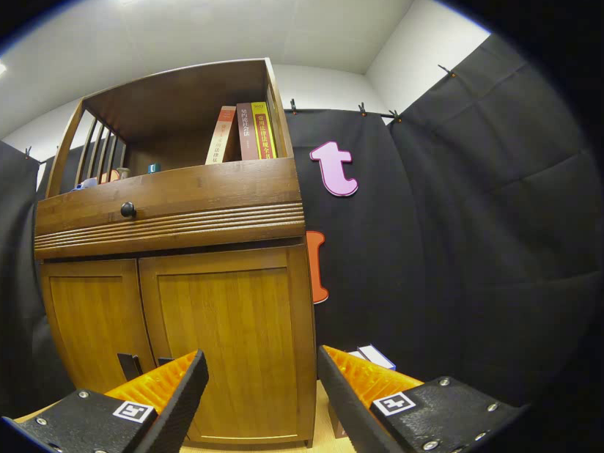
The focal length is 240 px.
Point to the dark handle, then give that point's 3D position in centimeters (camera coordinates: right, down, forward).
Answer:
[129, 364], at (-28.6, 27.6, 25.9)

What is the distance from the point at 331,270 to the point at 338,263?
38 millimetres

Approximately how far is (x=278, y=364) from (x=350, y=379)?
28.8 centimetres

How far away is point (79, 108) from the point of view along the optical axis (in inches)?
15.12

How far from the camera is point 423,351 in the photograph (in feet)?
2.74

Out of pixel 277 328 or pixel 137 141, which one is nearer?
pixel 277 328

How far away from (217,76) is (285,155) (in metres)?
0.42

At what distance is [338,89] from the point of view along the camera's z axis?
6.713ft

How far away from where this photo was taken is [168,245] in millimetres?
319

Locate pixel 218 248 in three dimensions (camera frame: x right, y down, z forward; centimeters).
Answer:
(-12.9, 3.9, 34.6)

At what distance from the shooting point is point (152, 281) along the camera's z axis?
0.31 meters

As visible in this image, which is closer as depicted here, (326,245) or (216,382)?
(216,382)

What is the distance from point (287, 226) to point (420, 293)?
2.742ft

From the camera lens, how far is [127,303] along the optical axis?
298 millimetres

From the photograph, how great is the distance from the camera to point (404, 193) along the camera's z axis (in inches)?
39.60

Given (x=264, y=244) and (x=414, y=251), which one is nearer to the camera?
(x=264, y=244)

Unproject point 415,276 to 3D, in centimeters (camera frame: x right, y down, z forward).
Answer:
(50.0, 22.9, 91.6)

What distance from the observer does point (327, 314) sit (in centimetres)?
82.9
